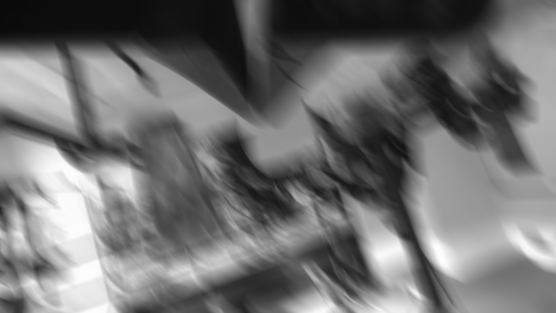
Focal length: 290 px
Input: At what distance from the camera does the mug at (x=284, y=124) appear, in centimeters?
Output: 31.7 cm
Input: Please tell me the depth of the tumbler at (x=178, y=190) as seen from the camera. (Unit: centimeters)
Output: 30.8 cm
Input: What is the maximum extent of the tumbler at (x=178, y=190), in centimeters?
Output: 15.5 cm
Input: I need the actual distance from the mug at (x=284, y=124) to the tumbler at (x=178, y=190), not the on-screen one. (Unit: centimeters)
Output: 13.7 cm
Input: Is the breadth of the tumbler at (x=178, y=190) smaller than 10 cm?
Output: yes
